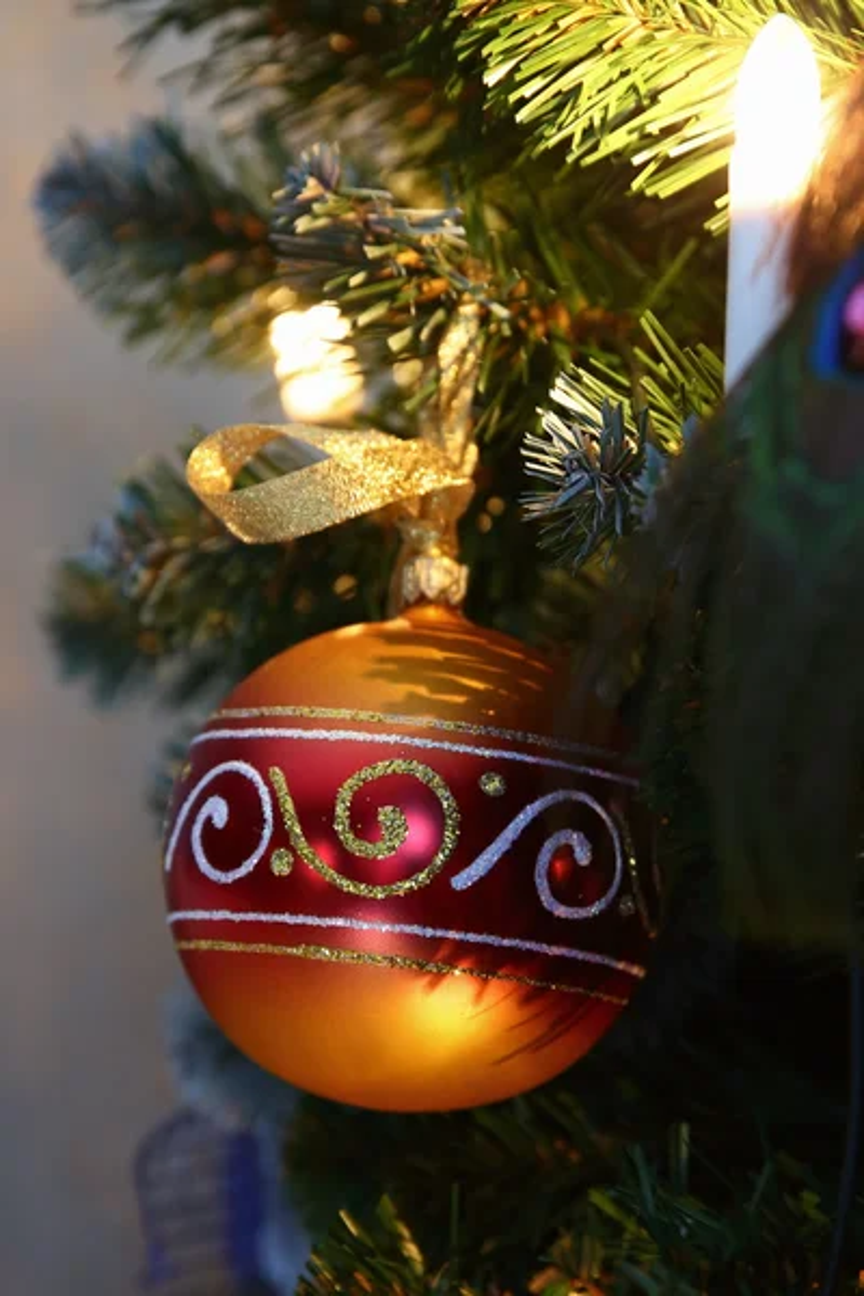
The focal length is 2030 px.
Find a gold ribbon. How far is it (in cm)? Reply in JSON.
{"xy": [316, 478], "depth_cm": 35.3}
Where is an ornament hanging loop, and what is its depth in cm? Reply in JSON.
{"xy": [448, 504], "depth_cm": 37.3}
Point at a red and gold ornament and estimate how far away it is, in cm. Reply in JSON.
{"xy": [405, 837], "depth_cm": 32.6}
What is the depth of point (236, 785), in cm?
33.9
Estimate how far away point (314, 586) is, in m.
0.442
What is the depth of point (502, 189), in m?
0.404
